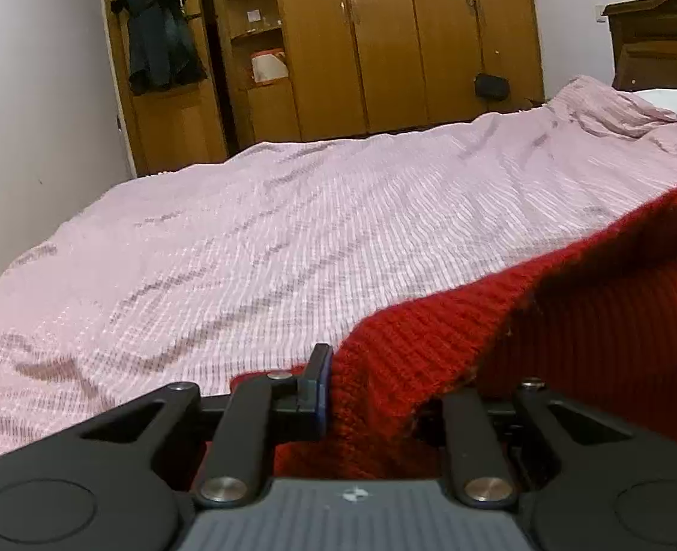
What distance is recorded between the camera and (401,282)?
1.663 ft

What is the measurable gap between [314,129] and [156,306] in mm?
2372

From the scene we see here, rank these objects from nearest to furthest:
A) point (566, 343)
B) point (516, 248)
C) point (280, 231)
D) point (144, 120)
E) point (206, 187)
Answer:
point (566, 343) < point (516, 248) < point (280, 231) < point (206, 187) < point (144, 120)

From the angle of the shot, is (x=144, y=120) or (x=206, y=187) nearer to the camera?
(x=206, y=187)

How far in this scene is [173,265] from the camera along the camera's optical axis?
68.4cm

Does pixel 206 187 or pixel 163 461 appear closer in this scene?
pixel 163 461

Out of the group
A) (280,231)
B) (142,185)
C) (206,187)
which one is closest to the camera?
(280,231)

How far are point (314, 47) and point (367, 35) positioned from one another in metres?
0.34

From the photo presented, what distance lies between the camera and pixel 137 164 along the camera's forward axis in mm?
3327

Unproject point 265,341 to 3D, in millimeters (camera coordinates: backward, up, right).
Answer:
(-456, -68, -75)

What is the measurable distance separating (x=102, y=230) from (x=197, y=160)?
7.914 feet

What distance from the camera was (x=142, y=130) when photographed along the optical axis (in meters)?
3.20

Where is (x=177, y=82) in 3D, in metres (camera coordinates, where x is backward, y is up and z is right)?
(-2.845, 1.347, -1.155)

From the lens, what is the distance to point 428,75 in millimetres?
2585

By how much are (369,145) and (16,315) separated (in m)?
1.06

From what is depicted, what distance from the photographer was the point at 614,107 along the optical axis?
1.00 m

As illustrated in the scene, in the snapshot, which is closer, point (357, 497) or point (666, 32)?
point (357, 497)

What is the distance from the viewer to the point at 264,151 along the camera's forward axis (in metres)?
1.41

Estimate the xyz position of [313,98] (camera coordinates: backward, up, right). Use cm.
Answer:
(-264.9, 109.5, -16.2)

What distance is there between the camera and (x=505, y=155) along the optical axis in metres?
0.97

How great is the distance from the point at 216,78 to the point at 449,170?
2.75m

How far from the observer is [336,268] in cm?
58.1

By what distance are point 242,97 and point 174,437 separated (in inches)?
130.36
